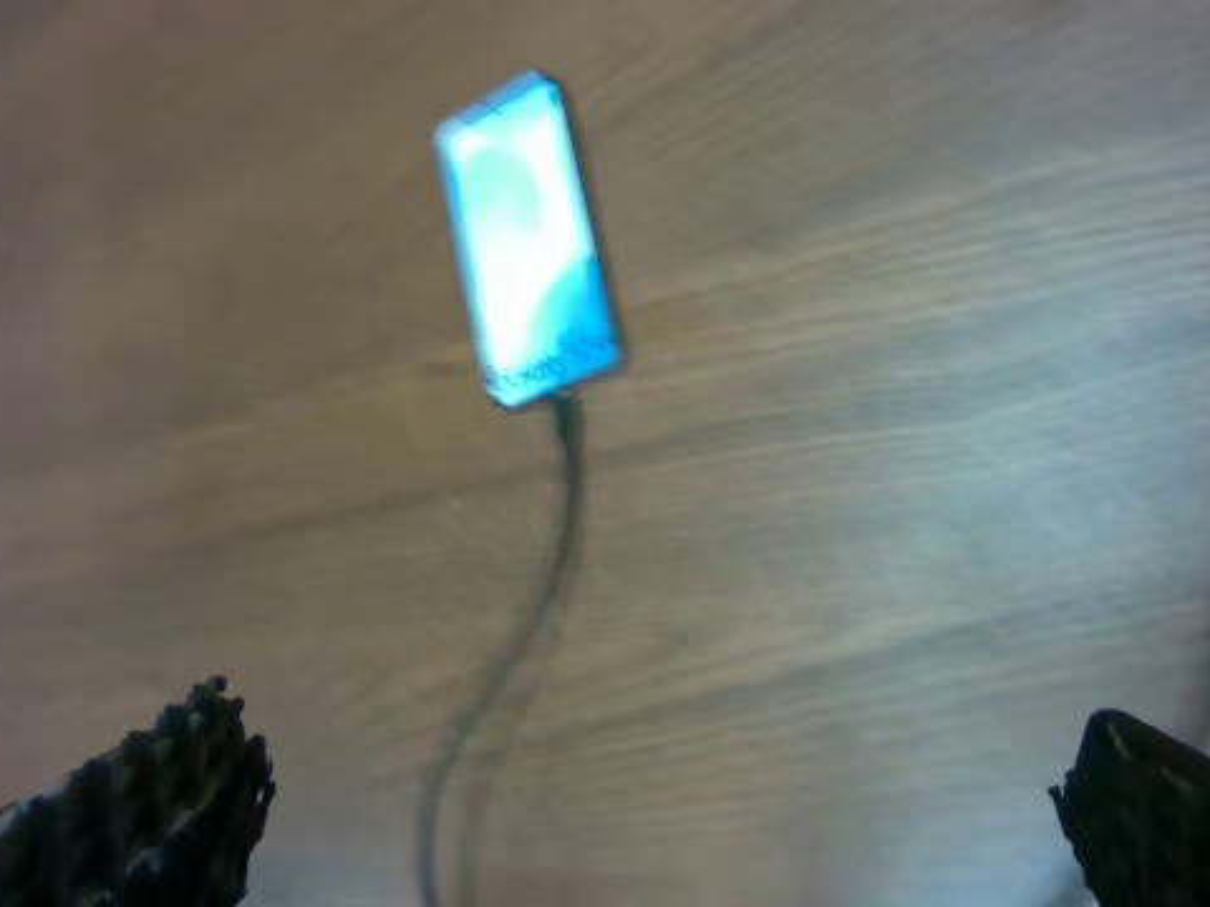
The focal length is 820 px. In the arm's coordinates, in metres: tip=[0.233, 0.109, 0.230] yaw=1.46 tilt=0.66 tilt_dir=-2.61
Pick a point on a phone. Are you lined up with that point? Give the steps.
Phone: pixel (512, 172)
Spot straight below the gripper: (954, 591)
Gap right in the image ≈ -0.208 m
Gap up in the image ≈ 0.201 m
Image right, in the arm's axes = (cos(yaw), sin(yaw)) = (cos(1.46), sin(1.46)) = (0.111, 0.994)
Image up, in the arm's axes = (-sin(yaw), cos(yaw)) = (-0.994, 0.111)
Move = gap right × image right + gap up × image up = -0.208 × (0.111, 0.994) + 0.201 × (-0.994, 0.111) = (-0.223, -0.184) m
Target = tip + move = (0.233, 0.109) + (-0.223, -0.184) = (0.010, -0.075) m
Distance to move = √((-0.223)² + (-0.184)²) = 0.289 m
Lined up (within 0.02 m)? 0.289 ≥ 0.02, so no
